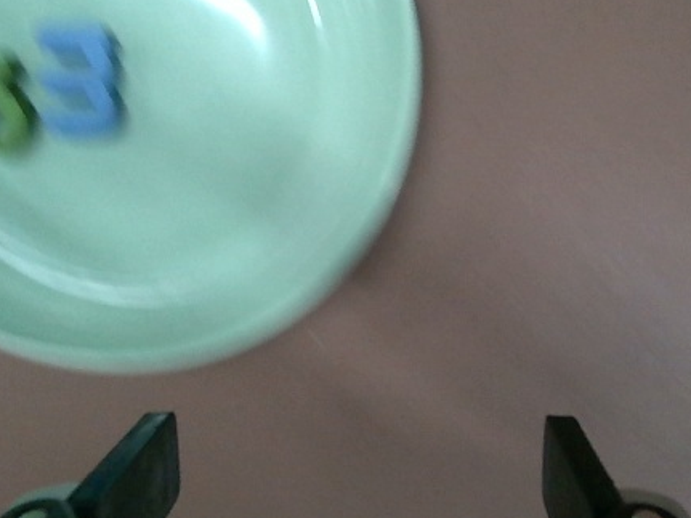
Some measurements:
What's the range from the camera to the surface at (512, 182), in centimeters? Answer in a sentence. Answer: The distance from the camera to the surface at (512, 182) is 22.5 cm.
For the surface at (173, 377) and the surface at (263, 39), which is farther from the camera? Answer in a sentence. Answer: In this photo, of the surface at (173, 377) and the surface at (263, 39), the more distant one is the surface at (173, 377).
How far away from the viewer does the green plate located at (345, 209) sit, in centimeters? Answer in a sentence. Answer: The range from the camera to the green plate located at (345, 209) is 21.5 cm.
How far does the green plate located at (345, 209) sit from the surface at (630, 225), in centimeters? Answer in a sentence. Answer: A string stretched from the surface at (630, 225) to the green plate located at (345, 209) would measure 10.9 cm.
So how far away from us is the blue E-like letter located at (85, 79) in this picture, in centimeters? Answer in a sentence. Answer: The camera sees the blue E-like letter located at (85, 79) at a depth of 21.5 cm.
